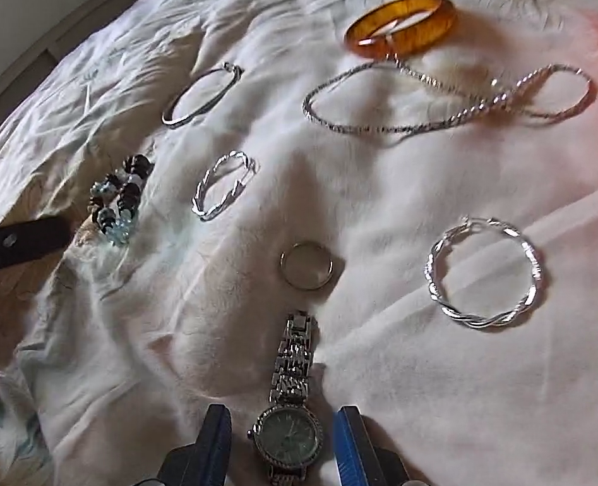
- How far is the spot at pixel (254,184) from where the picture was taken (cm)? Answer in a sentence.
- Along the camera's viewing axis, the spot at pixel (254,184) is 17.3 cm out.
- Find which of the spot at pixel (168,126) and the spot at pixel (389,270) lies farther from the camera. Answer in a sentence.
- Comparing the spot at pixel (168,126) with the spot at pixel (389,270), the object at greater depth is the spot at pixel (168,126).
- Estimate the real-world distance between the spot at pixel (336,110) and the spot at pixel (282,323). I need it in cm. Answer in a sentence.
- As the crow flies, the spot at pixel (336,110) to the spot at pixel (282,323) is 11.0 cm.
- Distance, the spot at pixel (168,126) to the spot at pixel (66,224) (cm)? Answer in a sentence.
- The segment joining the spot at pixel (168,126) and the spot at pixel (66,224) has a length of 11.6 cm.
- Quick one: depth of the spot at pixel (516,144) (cm)? Answer in a sentence.
- In camera coordinates, the spot at pixel (516,144) has a depth of 14.4 cm.
